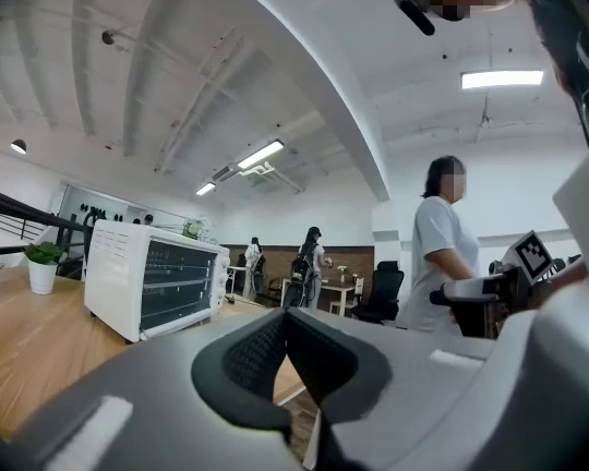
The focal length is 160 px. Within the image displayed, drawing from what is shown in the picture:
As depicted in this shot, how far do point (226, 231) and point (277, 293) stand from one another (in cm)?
356.2

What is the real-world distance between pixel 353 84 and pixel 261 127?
1.98 metres

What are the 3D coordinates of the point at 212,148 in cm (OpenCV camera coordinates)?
(-206.6, -218.8, 353.9)

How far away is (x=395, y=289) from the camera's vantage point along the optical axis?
6.955 feet

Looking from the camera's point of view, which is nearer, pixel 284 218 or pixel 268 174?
pixel 268 174

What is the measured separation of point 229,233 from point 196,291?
18.513 ft

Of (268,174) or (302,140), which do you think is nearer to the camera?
(302,140)

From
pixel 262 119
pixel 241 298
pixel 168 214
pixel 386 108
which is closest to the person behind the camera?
pixel 241 298

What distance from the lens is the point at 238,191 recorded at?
543.2 cm

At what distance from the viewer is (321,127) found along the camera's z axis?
2.53 metres

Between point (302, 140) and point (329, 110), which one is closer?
point (329, 110)

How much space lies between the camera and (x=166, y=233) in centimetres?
32.5

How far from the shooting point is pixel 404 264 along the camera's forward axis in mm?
2460

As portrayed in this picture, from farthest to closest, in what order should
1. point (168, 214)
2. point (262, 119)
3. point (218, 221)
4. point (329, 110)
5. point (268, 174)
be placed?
point (218, 221), point (168, 214), point (268, 174), point (262, 119), point (329, 110)

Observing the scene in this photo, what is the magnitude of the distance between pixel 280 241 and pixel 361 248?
2.04 meters

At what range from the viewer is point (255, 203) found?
527.0 centimetres

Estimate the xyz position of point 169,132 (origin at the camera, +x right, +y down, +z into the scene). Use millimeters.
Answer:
(-2796, -2312, 2713)

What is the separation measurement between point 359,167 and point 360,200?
150.3 cm

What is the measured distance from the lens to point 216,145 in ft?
11.16

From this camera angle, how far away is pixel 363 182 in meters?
3.19

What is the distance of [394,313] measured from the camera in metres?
1.98

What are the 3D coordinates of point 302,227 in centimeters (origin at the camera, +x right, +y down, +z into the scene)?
(19.5, -19.5, 389.2)

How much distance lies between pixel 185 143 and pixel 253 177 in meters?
2.03
